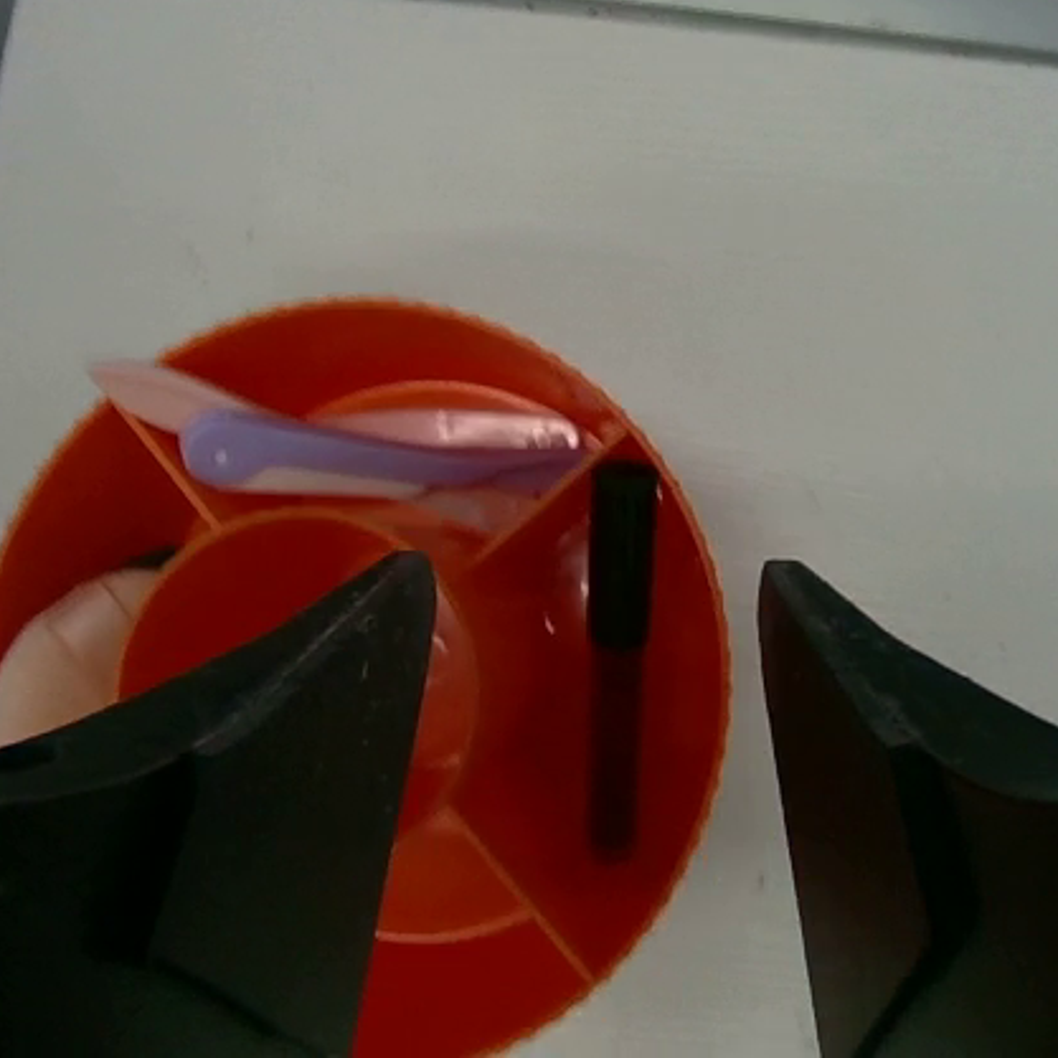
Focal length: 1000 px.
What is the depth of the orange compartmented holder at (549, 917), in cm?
19.9
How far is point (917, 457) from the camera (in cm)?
28.1
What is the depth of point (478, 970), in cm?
21.5
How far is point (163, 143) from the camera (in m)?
0.301
